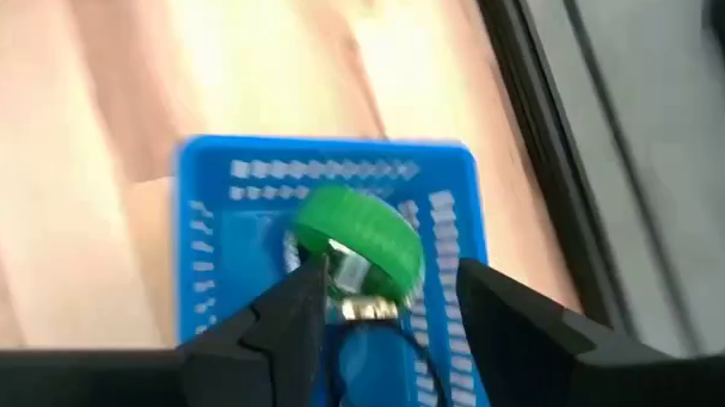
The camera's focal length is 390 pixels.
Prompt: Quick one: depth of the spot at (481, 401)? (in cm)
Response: Maybe 15.2 centimeters.

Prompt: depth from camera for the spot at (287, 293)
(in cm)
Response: It's about 8.0 centimeters away.

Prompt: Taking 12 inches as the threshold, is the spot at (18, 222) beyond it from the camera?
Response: no

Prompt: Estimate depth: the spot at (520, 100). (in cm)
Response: Roughly 24.4 centimeters.

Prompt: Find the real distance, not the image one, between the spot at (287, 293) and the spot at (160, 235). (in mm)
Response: roughly 110 millimeters

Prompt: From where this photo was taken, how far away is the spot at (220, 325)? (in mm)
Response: Approximately 67 millimeters.

